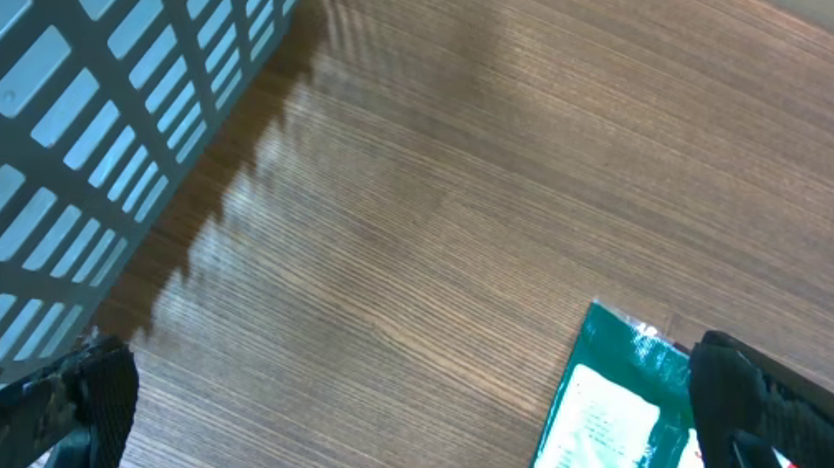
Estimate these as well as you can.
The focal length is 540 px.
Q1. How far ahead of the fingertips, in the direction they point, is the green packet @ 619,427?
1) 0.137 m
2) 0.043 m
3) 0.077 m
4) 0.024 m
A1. 1

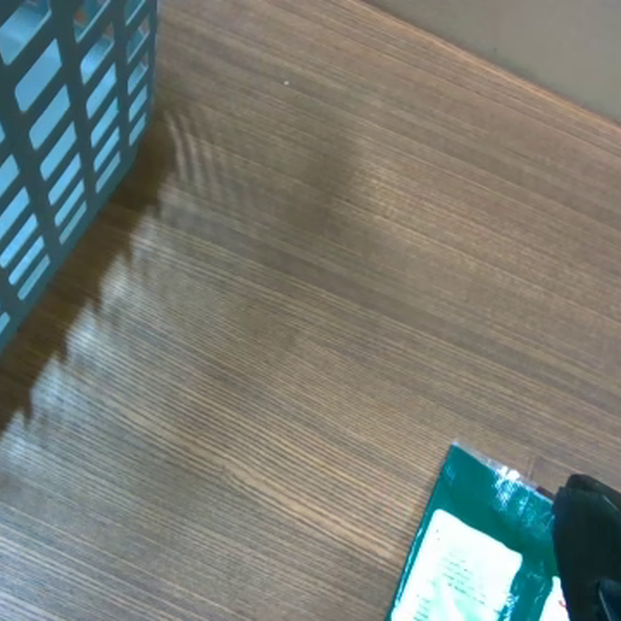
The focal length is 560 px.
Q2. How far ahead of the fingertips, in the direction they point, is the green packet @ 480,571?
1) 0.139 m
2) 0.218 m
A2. 1

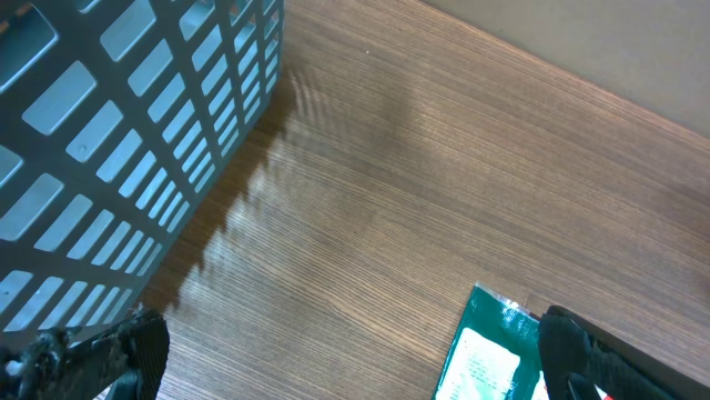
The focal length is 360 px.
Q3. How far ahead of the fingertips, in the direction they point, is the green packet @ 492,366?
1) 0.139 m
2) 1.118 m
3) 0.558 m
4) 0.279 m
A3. 1

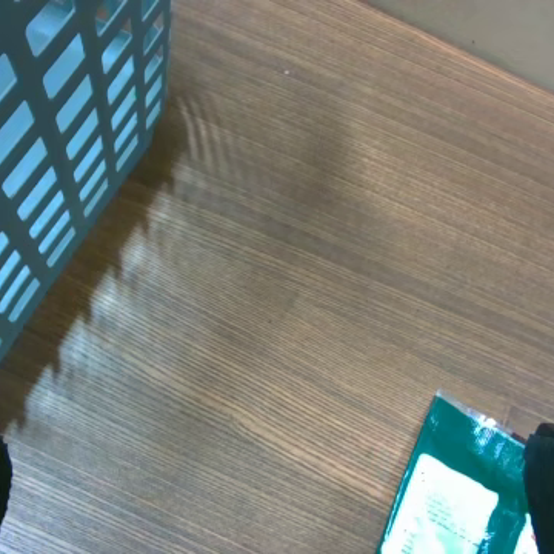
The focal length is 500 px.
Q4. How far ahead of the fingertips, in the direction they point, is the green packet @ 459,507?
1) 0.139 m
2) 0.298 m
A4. 1

